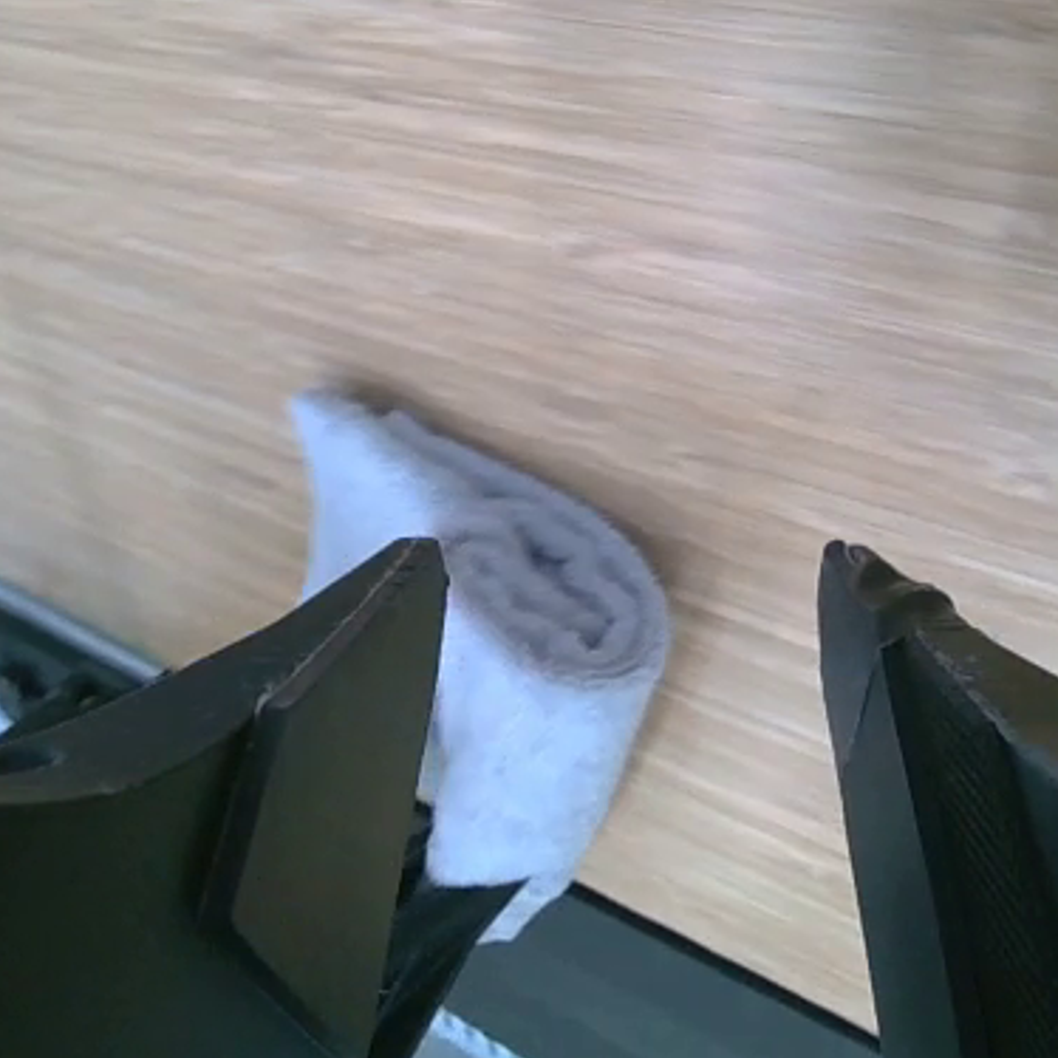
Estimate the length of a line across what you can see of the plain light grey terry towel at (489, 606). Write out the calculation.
Real span ≈ 12.2 cm
Endpoints: (403, 413), (593, 836)
Span in the image = √((593 - 403)² + (836 - 413)²) = 464 px
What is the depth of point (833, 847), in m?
0.288
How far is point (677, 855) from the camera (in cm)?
32.4
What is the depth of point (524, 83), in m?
0.237
